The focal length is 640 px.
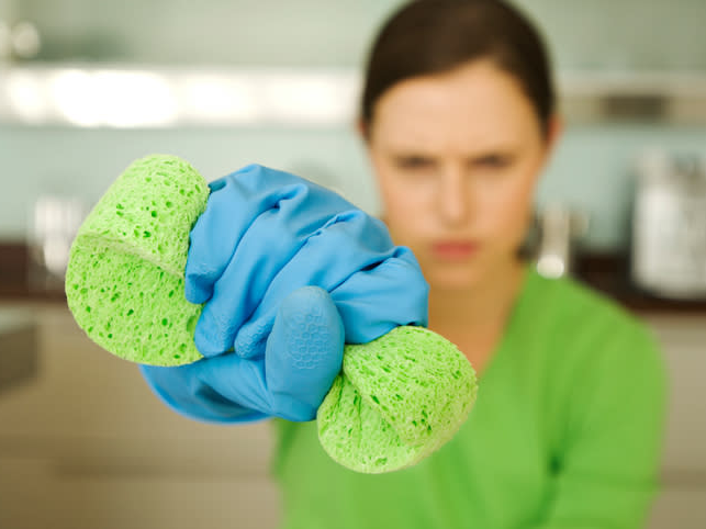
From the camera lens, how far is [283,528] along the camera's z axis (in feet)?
2.23

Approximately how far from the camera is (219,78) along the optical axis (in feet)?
4.84

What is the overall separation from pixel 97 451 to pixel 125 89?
32.4 inches

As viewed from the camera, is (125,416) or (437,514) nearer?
(437,514)

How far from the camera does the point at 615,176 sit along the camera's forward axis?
5.59 ft

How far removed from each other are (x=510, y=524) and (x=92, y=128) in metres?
1.52

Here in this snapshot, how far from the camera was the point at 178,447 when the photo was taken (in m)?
1.24

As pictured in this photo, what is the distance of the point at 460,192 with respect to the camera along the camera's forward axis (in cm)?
42

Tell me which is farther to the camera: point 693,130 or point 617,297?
point 693,130

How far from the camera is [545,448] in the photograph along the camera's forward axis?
623mm

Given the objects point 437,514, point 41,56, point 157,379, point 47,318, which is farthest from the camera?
point 41,56

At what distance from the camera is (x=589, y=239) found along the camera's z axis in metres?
1.70

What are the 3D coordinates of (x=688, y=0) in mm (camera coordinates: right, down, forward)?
(868, -682, 1643)

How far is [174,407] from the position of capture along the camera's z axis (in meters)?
0.30

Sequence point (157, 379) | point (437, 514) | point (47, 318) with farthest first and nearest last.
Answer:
point (47, 318) → point (437, 514) → point (157, 379)

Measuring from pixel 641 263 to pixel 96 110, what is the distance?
4.36ft

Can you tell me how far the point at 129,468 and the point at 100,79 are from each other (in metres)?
0.88

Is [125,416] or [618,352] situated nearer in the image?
[618,352]

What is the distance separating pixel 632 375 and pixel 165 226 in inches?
22.6

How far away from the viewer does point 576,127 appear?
5.46 ft

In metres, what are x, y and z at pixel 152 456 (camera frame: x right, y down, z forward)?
(-0.39, 0.38, 1.25)

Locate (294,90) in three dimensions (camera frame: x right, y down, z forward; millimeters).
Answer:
(-135, -403, 1476)
